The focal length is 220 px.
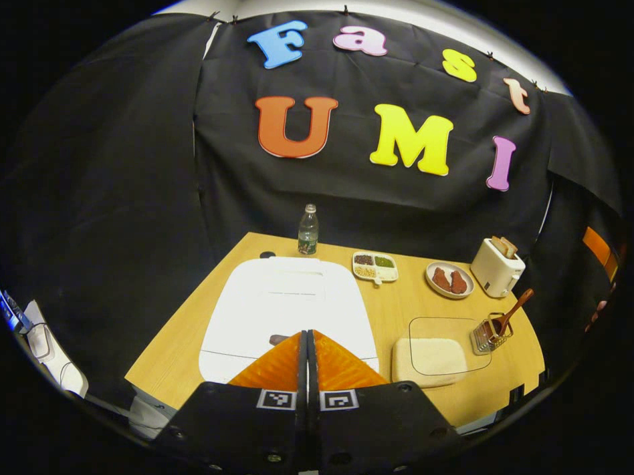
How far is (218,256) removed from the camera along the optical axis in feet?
3.197

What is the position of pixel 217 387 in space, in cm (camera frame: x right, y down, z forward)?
(-4.1, 7.0, 5.9)

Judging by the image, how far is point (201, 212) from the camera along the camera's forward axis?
849 millimetres

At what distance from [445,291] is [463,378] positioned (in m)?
0.358

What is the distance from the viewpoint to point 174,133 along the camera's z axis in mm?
585

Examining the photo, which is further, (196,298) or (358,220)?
(358,220)

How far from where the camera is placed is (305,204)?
814mm

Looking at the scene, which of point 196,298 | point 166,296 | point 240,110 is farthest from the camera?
point 166,296

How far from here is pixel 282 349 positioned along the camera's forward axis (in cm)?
10.9

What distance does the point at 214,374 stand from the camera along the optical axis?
6.23 inches

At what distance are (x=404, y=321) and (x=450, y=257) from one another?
1.872 ft

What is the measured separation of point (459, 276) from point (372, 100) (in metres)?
0.783

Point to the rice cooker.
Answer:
[288,306]

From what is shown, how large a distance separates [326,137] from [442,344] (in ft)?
2.607

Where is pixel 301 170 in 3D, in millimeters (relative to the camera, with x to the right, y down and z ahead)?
(-58, -280, 752)

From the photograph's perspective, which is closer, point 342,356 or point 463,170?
point 342,356

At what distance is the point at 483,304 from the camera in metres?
0.501

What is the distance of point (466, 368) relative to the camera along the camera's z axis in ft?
0.935
